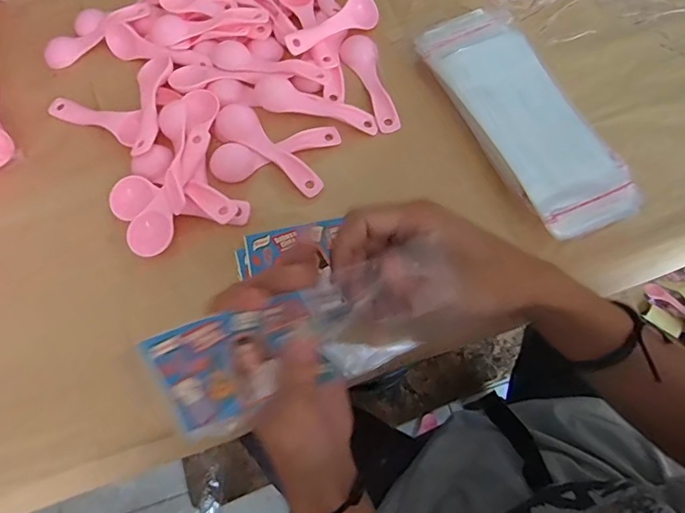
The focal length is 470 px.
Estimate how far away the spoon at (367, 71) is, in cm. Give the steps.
Edge pixels: (351, 35), (398, 130)
True size across the view: about 9.9 cm
Apparent size = sqrt((398 - 351)^2 + (130 - 35)^2) = 106 px
Distance = focal length * true size / apparent size = 470 * 9.9 / 106 = 43.9 cm
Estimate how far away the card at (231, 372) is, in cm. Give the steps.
Edge pixels: (159, 382), (348, 313)
True size across the view: about 10.5 cm
Apparent size = sqrt((348 - 159)^2 + (382 - 313)^2) = 201 px
Distance = focal length * true size / apparent size = 470 * 10.5 / 201 = 24.6 cm
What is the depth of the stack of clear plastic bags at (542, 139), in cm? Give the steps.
Edge pixels: (445, 22), (606, 226)
True size across the view: about 22.4 cm
Apparent size = sqrt((606 - 445)^2 + (226 - 22)^2) = 260 px
Distance = focal length * true size / apparent size = 470 * 22.4 / 260 = 40.5 cm
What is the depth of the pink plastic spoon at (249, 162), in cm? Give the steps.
Edge pixels: (209, 164), (340, 142)
True size across the view: about 11.5 cm
Apparent size = sqrt((340 - 209)^2 + (164 - 142)^2) = 133 px
Distance = focal length * true size / apparent size = 470 * 11.5 / 133 = 40.6 cm
